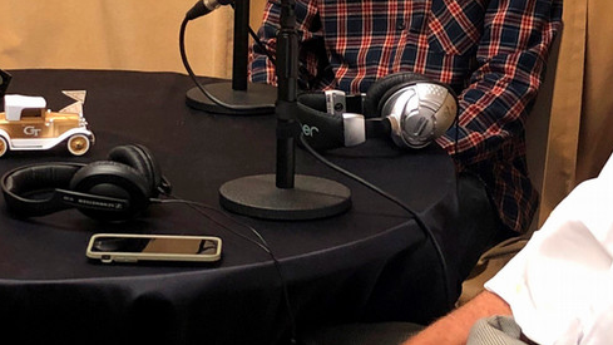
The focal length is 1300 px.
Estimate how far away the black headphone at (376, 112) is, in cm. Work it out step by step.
Edge pixels: (296, 111), (457, 111)
True span across the view ≈ 22.2 cm
Span in pixels = 457 − 296 = 161 px
Depth = focal length × true span / span in pixels = 1300 × 22.2 / 161 = 179.3 cm
